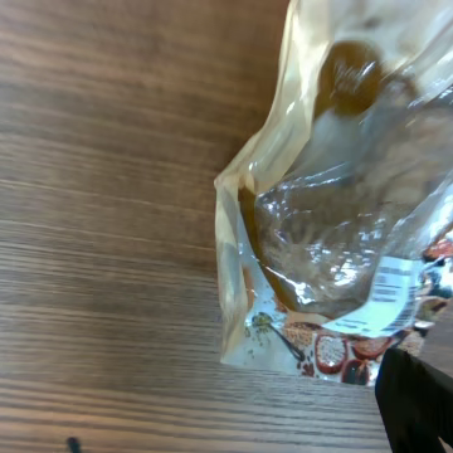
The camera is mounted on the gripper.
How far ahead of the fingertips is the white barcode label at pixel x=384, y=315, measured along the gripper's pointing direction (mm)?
63 mm

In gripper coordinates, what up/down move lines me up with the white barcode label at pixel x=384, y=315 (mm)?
33 mm down

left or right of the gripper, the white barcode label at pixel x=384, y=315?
right

